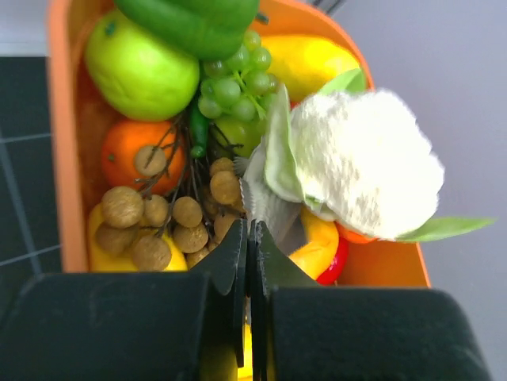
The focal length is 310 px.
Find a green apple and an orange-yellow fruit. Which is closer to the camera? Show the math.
Green apple: pixel (142, 67), depth ~ 20.2 cm
Orange-yellow fruit: pixel (317, 242), depth ~ 24.7 cm
Depths: 20.2 < 24.7
Closer to the camera: green apple
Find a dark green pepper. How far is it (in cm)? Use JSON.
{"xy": [199, 19], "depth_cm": 18.2}
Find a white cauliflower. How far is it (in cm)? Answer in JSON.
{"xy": [364, 163], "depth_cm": 16.9}
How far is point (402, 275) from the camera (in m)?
0.296
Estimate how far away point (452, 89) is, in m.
0.335
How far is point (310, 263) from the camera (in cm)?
24.6
